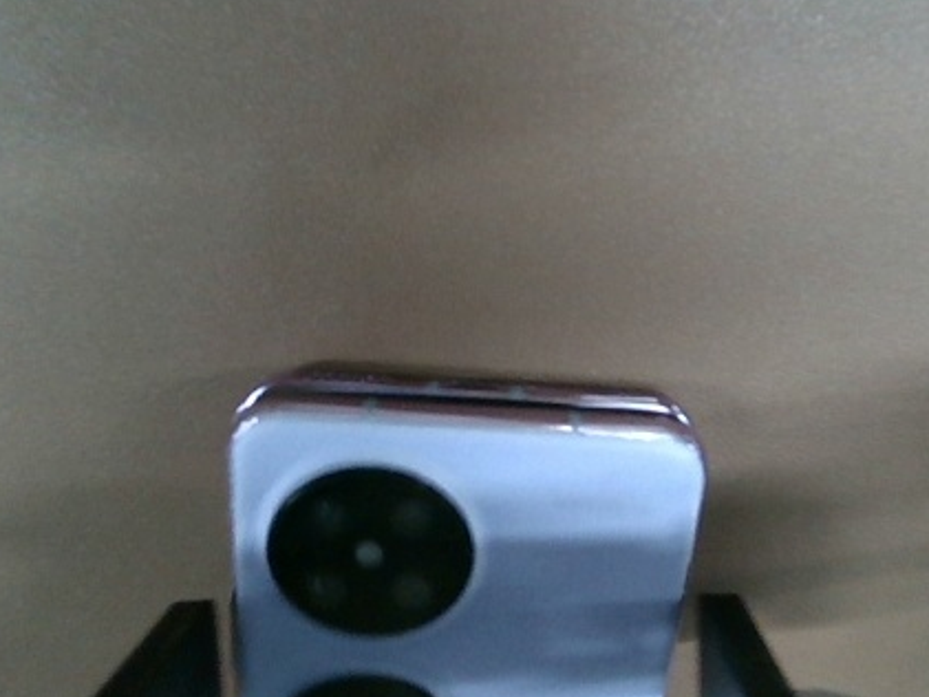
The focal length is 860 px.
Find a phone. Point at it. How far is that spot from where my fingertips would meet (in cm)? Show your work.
Where the fingertips would meet: pixel (459, 616), depth ~ 16.4 cm
Phone: pixel (462, 545), depth ~ 12.8 cm
Ahead = object depth - fingertip depth = 12.8 - 16.4 = -3.6 cm
Right of the fingertips ~ 0.3 cm
Down from the fingertips ~ -2.4 cm
Distance = sqrt(ahead**2 + right**2 + down**2) = sqrt((-3.6)**2 + 0.3**2 + (-2.4)**2) = 4.3 cm
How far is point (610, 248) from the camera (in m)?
0.13
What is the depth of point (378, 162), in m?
0.13
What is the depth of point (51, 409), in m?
0.14
